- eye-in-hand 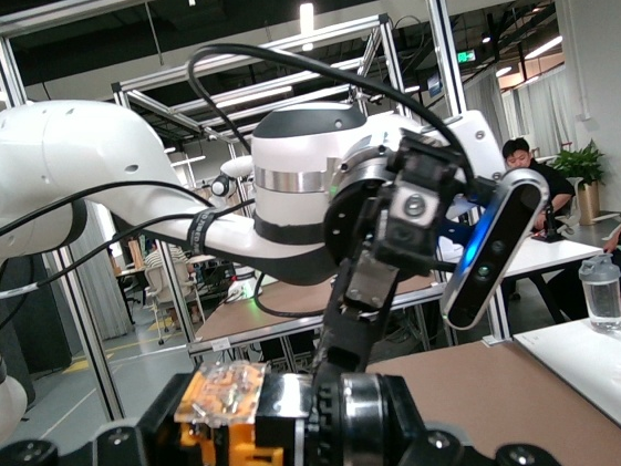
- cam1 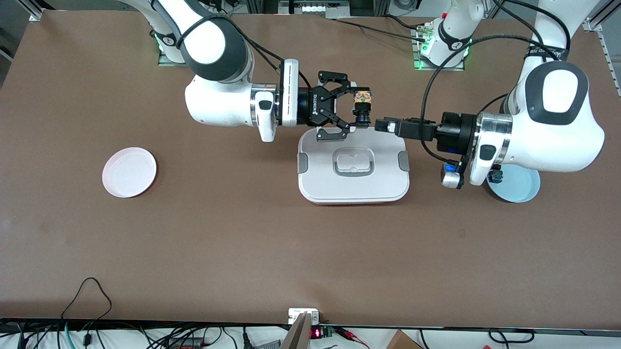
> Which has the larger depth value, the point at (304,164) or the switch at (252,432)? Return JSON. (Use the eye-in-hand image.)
{"answer": "point at (304,164)"}
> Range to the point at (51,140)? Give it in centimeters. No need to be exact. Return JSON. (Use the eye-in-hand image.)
{"answer_cm": 42}
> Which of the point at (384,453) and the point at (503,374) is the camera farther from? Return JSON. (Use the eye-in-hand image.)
{"answer": "point at (503,374)"}
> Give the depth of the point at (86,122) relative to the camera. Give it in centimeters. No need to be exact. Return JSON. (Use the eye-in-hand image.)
{"answer_cm": 43}
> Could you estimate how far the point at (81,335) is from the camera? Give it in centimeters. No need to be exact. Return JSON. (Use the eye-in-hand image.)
{"answer_cm": 124}
